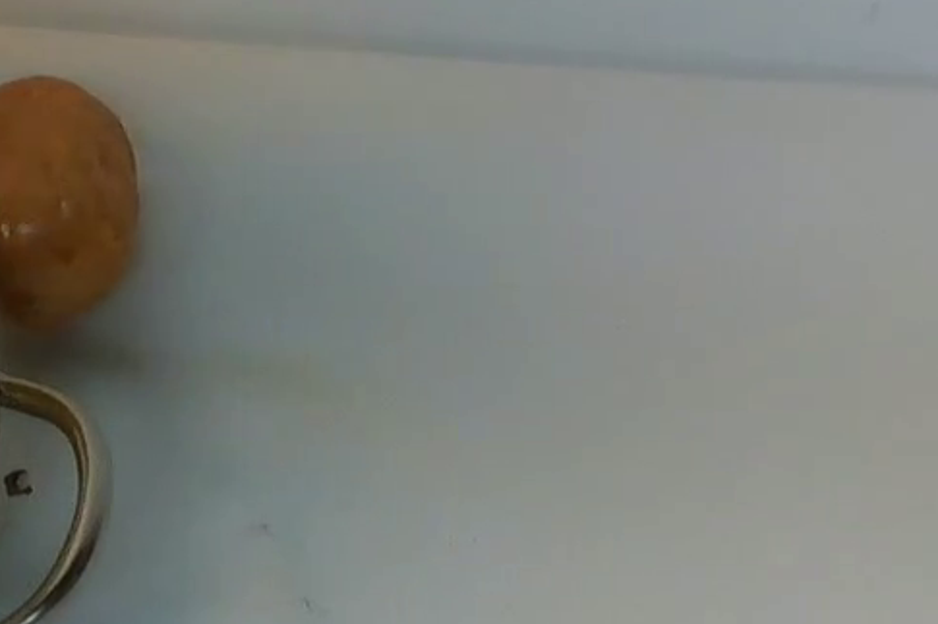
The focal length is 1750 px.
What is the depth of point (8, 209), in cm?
54.0
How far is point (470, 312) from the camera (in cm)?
58.4
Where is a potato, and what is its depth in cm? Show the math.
Location: (39, 141)
Edges: (43, 76), (43, 329)
Span in pixels = 329 - 76 = 253 px
True span ≈ 8.2 cm
Depth = focal length × true span / span in pixels = 1750 × 8.2 / 253 = 56.7 cm
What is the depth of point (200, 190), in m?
0.61
